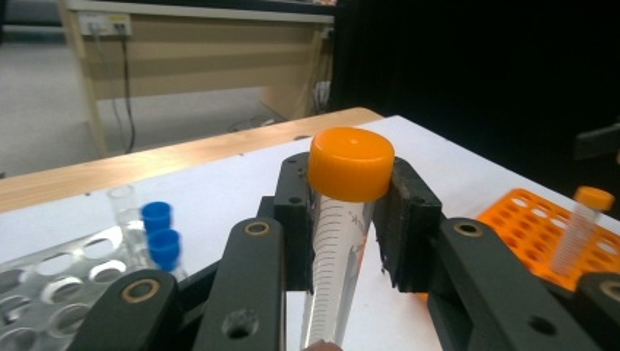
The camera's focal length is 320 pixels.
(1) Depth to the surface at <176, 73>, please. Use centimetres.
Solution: 148.8 centimetres
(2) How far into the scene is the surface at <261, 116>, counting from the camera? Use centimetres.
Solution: 223.2 centimetres
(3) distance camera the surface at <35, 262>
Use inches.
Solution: 7.7 inches
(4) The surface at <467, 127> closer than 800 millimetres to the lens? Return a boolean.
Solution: false
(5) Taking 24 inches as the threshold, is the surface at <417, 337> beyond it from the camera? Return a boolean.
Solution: false
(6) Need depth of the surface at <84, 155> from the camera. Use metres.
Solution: 1.559 metres
